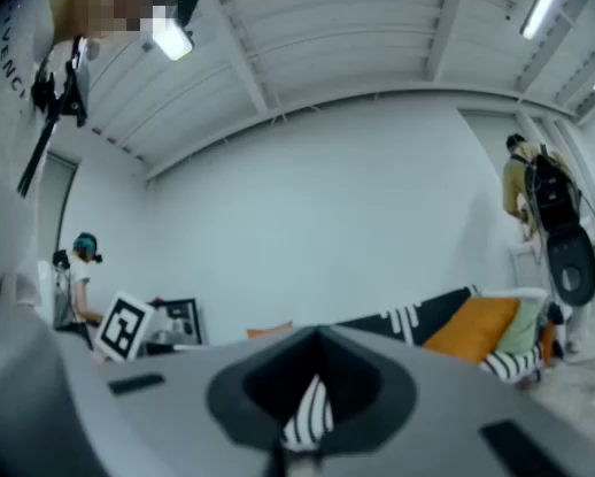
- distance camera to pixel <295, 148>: 164 centimeters.
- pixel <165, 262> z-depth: 178 centimeters.
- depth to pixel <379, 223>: 127 centimeters.
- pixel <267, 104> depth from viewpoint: 158 centimeters.
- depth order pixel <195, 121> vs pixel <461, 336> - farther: Pixel <195, 121>.
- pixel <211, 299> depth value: 151 centimeters.
